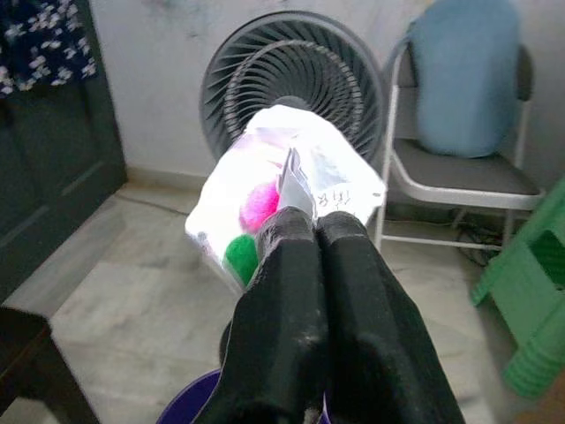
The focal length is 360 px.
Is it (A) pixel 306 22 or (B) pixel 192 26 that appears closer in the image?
(A) pixel 306 22

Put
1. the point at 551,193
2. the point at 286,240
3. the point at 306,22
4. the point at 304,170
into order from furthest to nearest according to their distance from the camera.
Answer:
the point at 551,193
the point at 306,22
the point at 304,170
the point at 286,240

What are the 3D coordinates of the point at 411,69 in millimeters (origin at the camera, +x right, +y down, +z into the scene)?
(382, -412, 1046)

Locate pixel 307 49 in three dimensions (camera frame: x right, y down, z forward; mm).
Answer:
(34, -210, 466)

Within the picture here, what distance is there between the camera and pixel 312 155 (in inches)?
5.57

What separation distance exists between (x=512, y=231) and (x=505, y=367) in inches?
14.72

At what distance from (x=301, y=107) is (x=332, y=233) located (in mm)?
422

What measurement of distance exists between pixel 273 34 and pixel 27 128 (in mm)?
869

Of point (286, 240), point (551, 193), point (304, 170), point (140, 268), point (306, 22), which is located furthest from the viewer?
point (140, 268)

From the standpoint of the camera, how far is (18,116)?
3.156 ft

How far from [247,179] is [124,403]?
2.866 feet

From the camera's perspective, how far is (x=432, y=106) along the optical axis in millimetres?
1025

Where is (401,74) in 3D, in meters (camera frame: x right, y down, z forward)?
(0.353, -0.399, 1.053)

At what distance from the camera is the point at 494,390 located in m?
0.862

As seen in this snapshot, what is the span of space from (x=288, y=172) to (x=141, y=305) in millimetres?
995

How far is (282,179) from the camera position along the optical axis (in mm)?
134

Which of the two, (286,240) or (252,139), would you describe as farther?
(252,139)

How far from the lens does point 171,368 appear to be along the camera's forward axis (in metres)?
0.871

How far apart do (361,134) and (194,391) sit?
18.44 inches

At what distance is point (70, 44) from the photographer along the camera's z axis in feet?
3.157

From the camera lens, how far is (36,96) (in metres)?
1.009

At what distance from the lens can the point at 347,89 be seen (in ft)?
1.580
